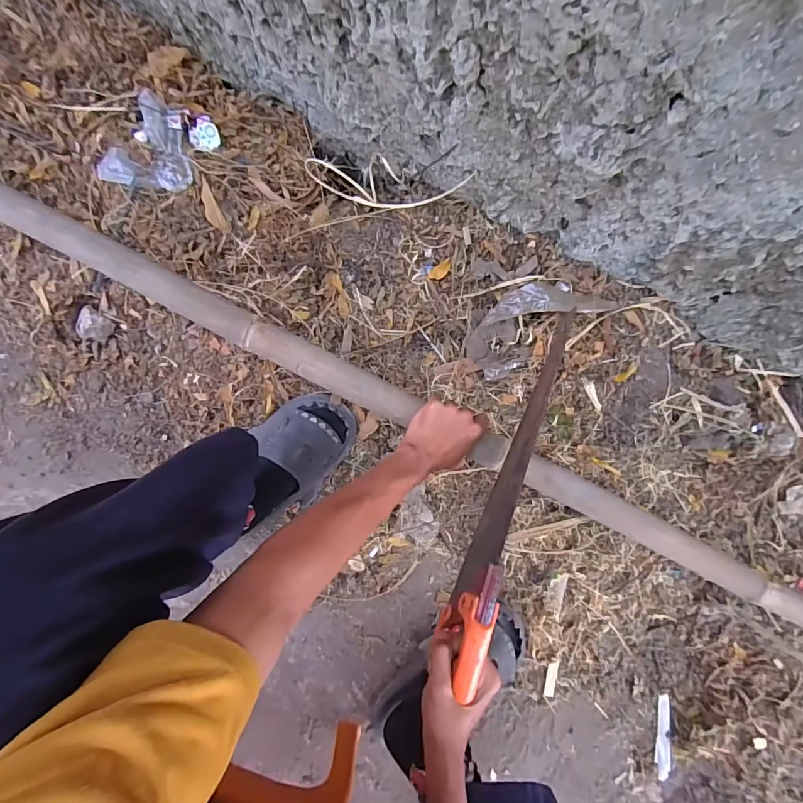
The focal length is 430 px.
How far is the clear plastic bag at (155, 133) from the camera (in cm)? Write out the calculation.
Edge pixels: (144, 88), (144, 187)
True span ≈ 15.0 cm
Apparent span = 187 − 88 = 99 px
Distance from the camera = focal length × true span ÷ apparent span = 430 × 15.0 ÷ 99 = 65.2 cm
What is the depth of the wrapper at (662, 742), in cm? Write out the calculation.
Edge pixels: (661, 694), (663, 782)
True span ≈ 16.2 cm
Apparent span = √((663 − 661)² + (782 − 694)²) = 88 px
Distance from the camera = focal length × true span ÷ apparent span = 430 × 16.2 ÷ 88 = 79.2 cm
